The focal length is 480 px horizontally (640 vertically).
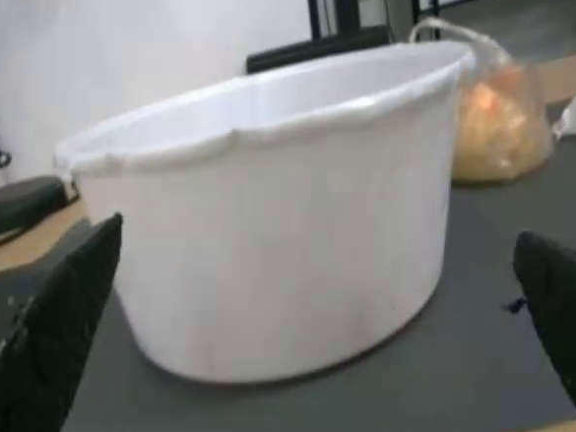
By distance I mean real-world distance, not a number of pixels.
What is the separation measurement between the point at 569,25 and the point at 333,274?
133.24 inches

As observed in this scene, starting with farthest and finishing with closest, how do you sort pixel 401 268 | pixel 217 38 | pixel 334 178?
pixel 217 38
pixel 401 268
pixel 334 178

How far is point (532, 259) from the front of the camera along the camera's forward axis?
0.111 m

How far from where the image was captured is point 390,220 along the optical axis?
208 mm

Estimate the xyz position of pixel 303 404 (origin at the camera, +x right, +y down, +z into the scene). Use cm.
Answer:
(0.7, 6.2, 20.6)

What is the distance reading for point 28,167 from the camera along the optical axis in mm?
779

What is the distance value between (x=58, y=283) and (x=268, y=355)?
0.423ft

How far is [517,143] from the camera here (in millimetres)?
361

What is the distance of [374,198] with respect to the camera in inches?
7.80

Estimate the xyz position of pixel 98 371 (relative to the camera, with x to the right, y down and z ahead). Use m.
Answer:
(-0.104, 0.064, 0.256)

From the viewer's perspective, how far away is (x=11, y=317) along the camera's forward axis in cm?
8.2

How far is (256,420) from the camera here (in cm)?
20.3

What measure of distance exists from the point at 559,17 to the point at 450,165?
10.732ft

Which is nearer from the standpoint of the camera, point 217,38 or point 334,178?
point 334,178

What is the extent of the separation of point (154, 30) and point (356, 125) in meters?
0.652

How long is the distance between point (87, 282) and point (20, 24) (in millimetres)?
771

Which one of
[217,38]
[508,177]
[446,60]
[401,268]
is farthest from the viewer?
[217,38]

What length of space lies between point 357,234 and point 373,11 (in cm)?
261.5

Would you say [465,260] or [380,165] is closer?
[380,165]

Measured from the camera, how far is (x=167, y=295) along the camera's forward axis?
0.683ft

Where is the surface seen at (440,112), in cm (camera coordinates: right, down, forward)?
(6.7, -3.4, 21.3)

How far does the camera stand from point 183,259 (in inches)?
7.73

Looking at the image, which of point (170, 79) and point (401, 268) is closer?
point (401, 268)
